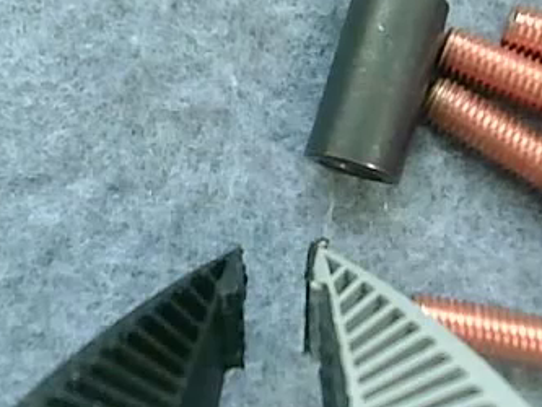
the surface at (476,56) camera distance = 13.1cm
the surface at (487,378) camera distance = 9.5cm
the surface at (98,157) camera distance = 14.2cm
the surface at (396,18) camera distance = 12.4cm
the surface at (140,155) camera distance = 14.2cm
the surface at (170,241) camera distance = 14.0cm
